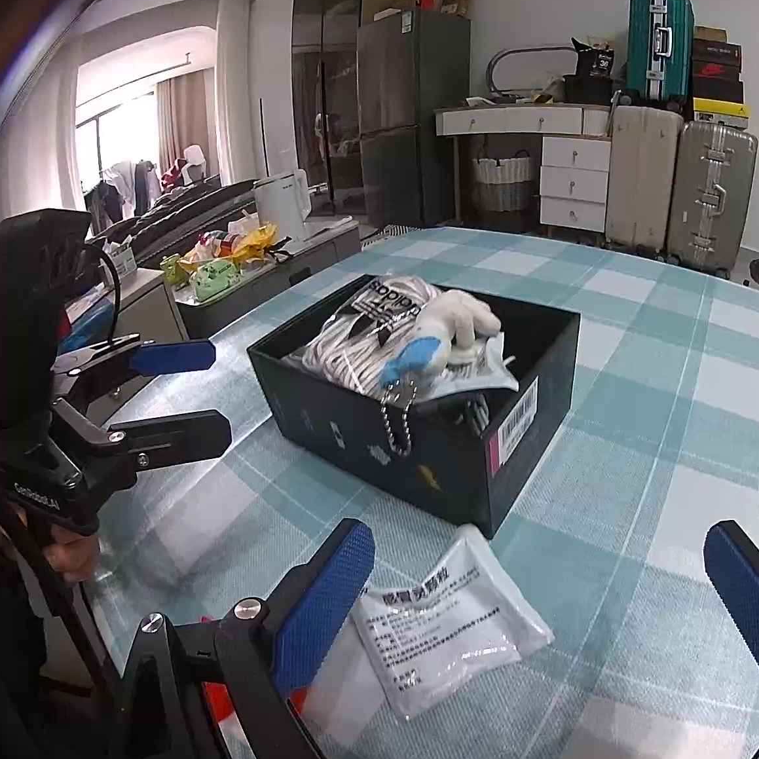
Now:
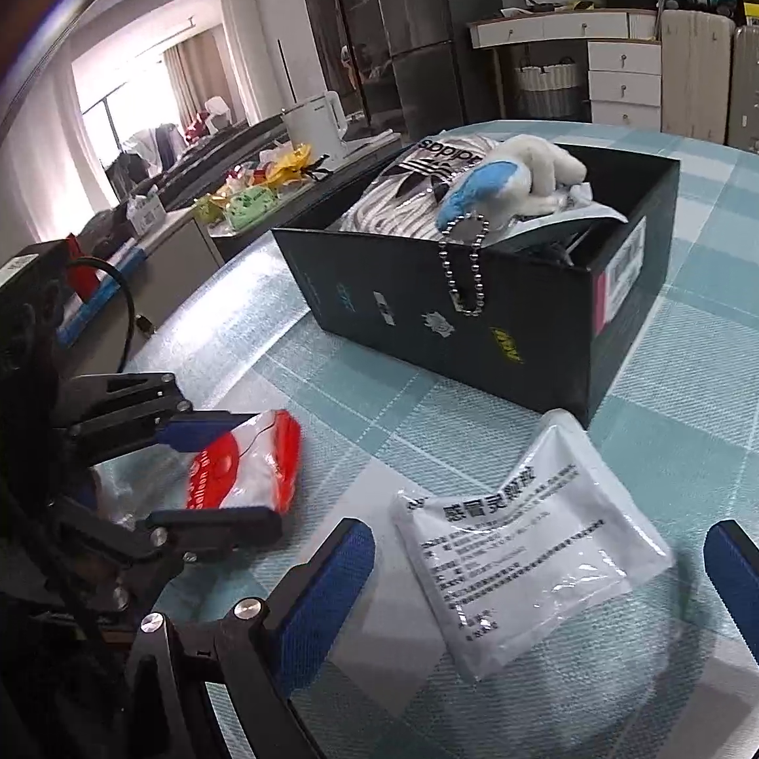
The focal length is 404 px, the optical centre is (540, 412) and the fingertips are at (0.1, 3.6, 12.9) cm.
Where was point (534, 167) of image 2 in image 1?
[456, 330]
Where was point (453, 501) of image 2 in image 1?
[389, 591]
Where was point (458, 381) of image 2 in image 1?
[394, 496]
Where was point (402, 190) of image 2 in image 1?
[354, 330]
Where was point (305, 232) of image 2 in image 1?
[275, 361]
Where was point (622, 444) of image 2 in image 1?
[518, 551]
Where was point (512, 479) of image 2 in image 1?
[432, 577]
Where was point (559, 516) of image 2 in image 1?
[467, 604]
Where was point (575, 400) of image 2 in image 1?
[481, 519]
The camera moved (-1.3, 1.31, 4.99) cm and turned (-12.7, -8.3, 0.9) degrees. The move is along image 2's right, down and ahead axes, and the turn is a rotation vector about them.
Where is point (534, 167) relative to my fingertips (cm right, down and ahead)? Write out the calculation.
Same point in image 1: (456, 330)
Lens distortion: too large to triangulate
Depth by eye ≈ 14.2 cm
Right of the camera ≈ -0.3 cm
Down from the camera ≈ -10.0 cm
From the fingertips = (right, down, depth) − fingertips = (-0.3, -10.0, 14.2) − (0.1, 3.6, 12.9) = (-0.4, -13.6, 1.3) cm
Is that point where the fingertips would close? no
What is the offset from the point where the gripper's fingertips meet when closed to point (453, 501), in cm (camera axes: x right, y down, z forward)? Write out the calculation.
Same point in image 1: (389, 591)
Lens distortion: too large to triangulate
Depth by eye ≈ 12.7 cm
Right of the camera = (x − centre x) × depth ÷ focal length = (453 − 540) × 12.7 ÷ 404 = -2.7 cm
Down from the camera = (y − centre y) × depth ÷ focal length = (501 − 412) × 12.7 ÷ 404 = 2.8 cm
From the fingertips = (right, down, depth) − fingertips = (-2.7, 2.8, 12.7) − (0.1, 3.6, 12.9) = (-2.8, -0.8, -0.2) cm
Is that point where the fingertips would close? maybe
